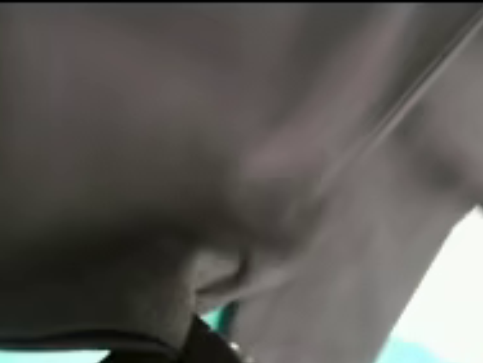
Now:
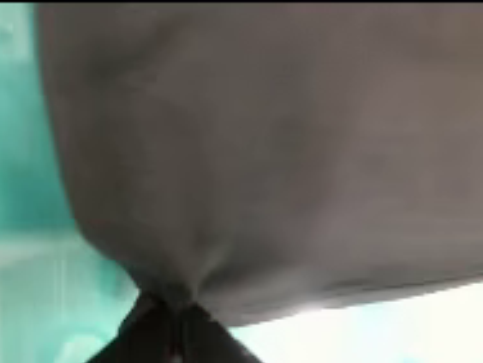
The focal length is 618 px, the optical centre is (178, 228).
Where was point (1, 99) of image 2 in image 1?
out of view
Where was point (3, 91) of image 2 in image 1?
out of view
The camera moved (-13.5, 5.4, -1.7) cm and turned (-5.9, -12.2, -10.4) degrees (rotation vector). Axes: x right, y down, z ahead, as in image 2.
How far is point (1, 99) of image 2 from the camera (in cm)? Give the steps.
Match in image 1: out of view, so can't triangulate
Depth by eye ≈ 17.3 cm
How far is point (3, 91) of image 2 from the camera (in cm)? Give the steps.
Match in image 1: out of view, so can't triangulate
Depth by eye ≈ 17.2 cm
